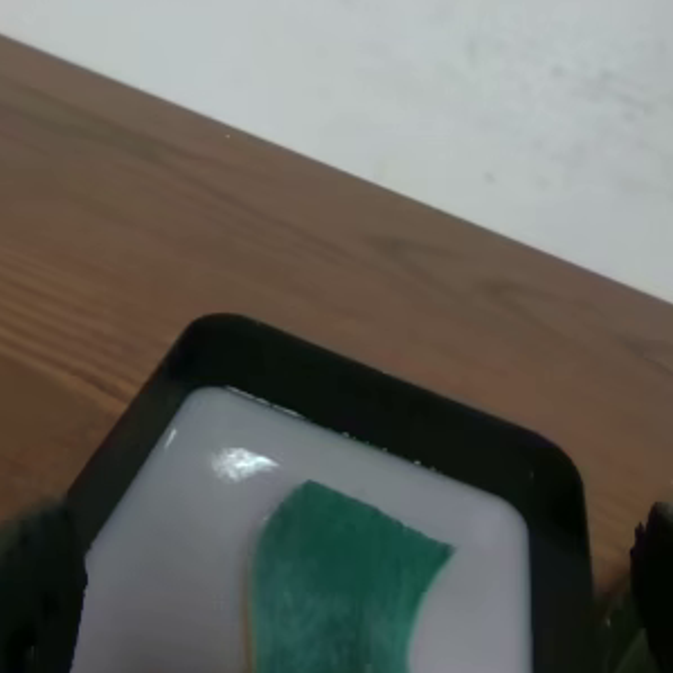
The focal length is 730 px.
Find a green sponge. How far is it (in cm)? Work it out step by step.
Position in the image: (343, 566)
Endpoints: (253, 571), (412, 625)
Span in pixels = sqrt((412 - 253)**2 + (625 - 571)**2) = 168 px
True span ~ 5.8 cm
Depth = focal length * true span / span in pixels = 730 * 5.8 / 168 = 25.2 cm
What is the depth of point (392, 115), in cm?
58.0
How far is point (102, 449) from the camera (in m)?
0.251
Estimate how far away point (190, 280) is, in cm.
42.2
